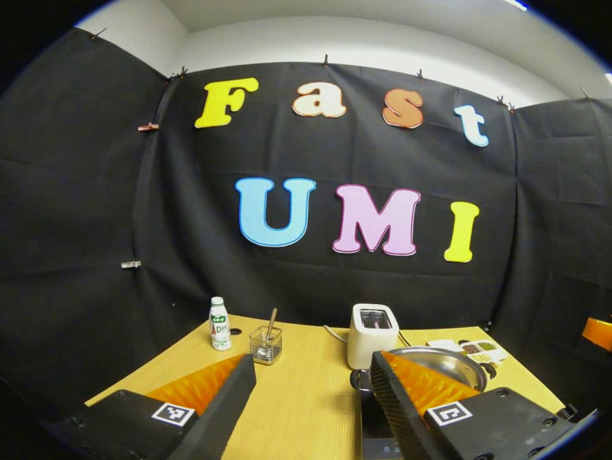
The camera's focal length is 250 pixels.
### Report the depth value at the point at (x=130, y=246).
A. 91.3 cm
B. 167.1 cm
A

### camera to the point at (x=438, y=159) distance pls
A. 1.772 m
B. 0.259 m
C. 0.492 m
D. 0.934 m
D

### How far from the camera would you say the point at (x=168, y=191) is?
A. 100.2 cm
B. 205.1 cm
A

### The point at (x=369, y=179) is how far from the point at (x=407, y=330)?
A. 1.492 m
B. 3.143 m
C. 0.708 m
C

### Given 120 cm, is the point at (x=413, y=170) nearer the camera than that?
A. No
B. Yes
B

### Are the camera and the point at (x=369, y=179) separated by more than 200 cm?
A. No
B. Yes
A

